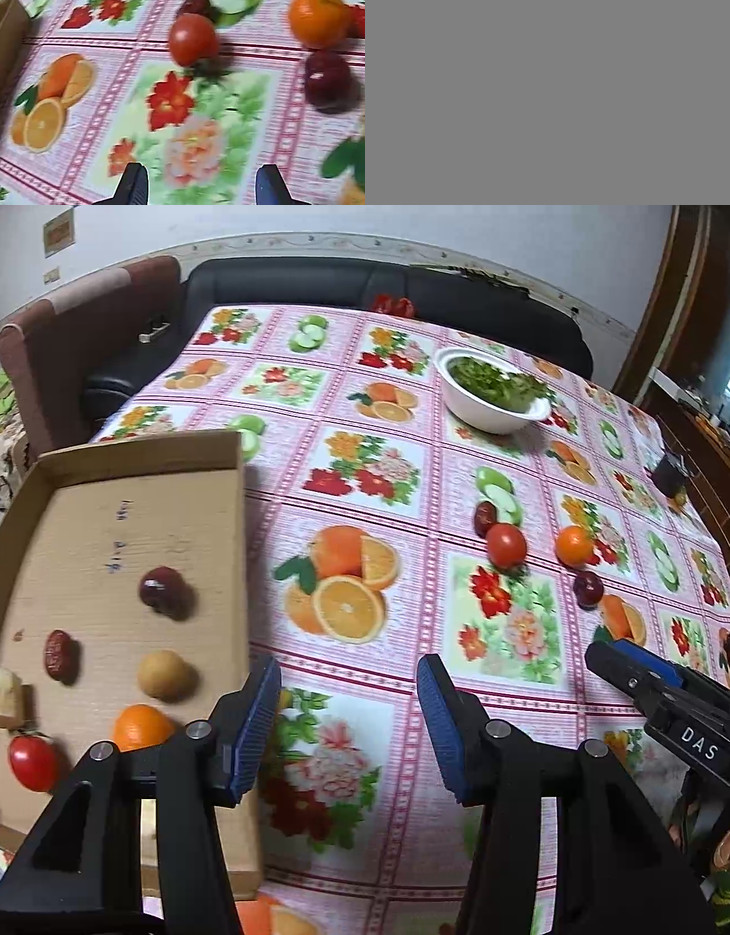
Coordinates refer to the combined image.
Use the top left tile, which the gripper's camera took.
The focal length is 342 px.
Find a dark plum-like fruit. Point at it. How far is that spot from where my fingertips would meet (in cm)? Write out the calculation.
Where the fingertips would meet: pixel (201, 178), depth ≈ 12.9 cm
Dark plum-like fruit: pixel (327, 77), depth ≈ 15.5 cm
Ahead = object depth - fingertip depth = 15.5 - 12.9 = 2.6 cm
Right of the fingertips ≈ 6.0 cm
Down from the fingertips ≈ -4.0 cm
Total distance = sqrt(ahead^2 + right^2 + down^2) = sqrt(2.6^2 + 6.0^2 + (-4.0)^2) = 7.7 cm
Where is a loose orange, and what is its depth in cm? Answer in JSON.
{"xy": [318, 16], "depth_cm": 17.1}
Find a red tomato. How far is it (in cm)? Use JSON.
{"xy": [192, 39], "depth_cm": 19.4}
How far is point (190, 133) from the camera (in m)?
0.188
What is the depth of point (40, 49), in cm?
29.7
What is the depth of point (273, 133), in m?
0.170
